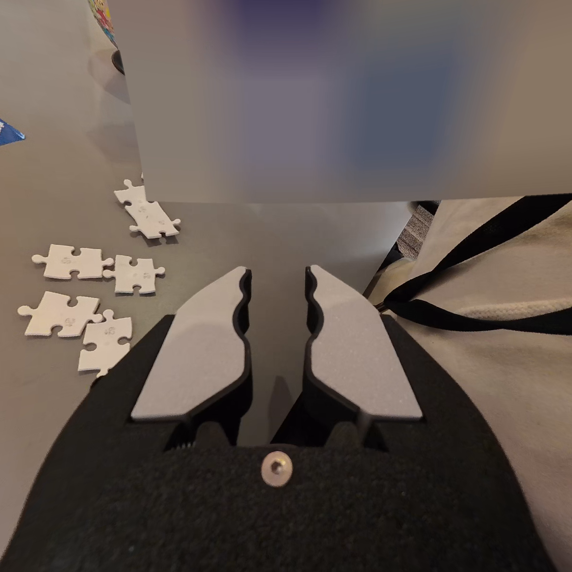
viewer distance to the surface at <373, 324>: 0.089 meters.
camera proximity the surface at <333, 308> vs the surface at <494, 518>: The surface at <494, 518>.
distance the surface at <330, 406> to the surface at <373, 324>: 0.034 meters.
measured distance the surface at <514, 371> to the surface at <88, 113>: 0.387 meters.
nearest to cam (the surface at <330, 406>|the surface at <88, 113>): The surface at <330, 406>.
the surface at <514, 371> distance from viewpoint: 0.131 meters.
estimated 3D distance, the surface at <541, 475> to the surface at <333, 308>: 0.111 meters.
